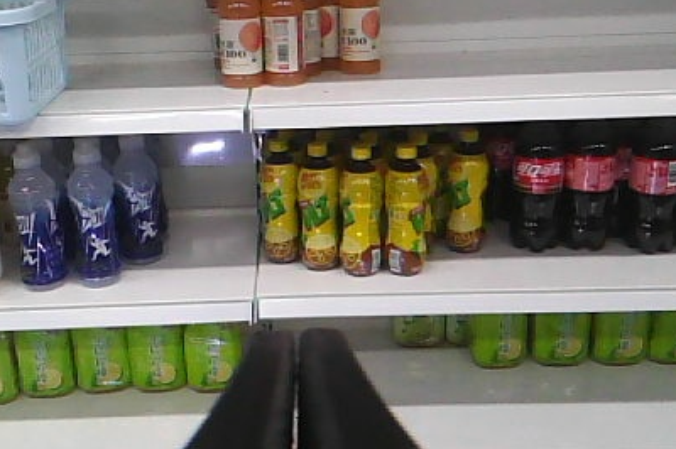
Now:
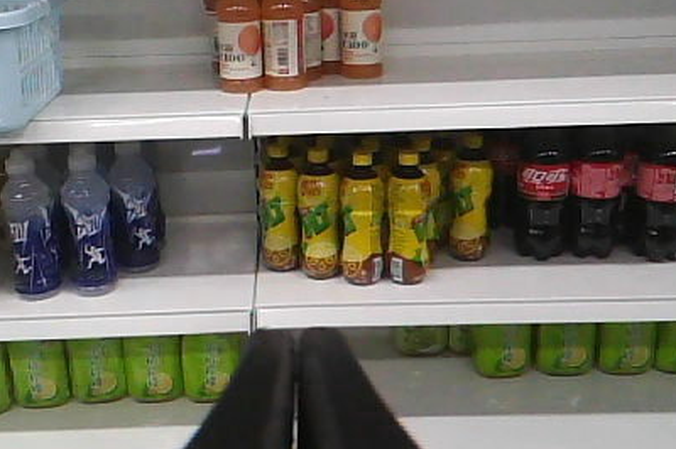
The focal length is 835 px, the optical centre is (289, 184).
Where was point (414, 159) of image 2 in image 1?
[412, 153]
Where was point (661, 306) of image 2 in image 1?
[653, 296]
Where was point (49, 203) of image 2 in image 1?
[55, 196]
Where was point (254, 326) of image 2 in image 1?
[255, 316]
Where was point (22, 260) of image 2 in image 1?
[29, 252]
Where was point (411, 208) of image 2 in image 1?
[409, 201]
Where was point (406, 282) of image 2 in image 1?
[404, 273]
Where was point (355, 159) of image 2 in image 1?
[354, 153]
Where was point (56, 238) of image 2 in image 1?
[62, 230]
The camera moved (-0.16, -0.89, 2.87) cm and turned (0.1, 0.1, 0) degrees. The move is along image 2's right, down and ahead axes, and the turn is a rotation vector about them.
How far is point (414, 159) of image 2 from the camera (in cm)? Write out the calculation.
In image 1: (412, 153)
Lens distortion: small
Corrected for the turn = (412, 153) rotated by (-0.1, -0.1, 0) degrees = (411, 154)
Disparity in y = 154 − 159 = -5 px, too small to triangulate
Depth ≈ 121.5 cm
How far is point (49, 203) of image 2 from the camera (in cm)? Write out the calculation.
In image 1: (55, 196)
Lens distortion: small
Corrected for the turn = (55, 196) rotated by (-0.1, -0.1, 0) degrees = (53, 197)
Disparity in y = 197 − 203 = -6 px, too small to triangulate
Depth ≈ 125.4 cm
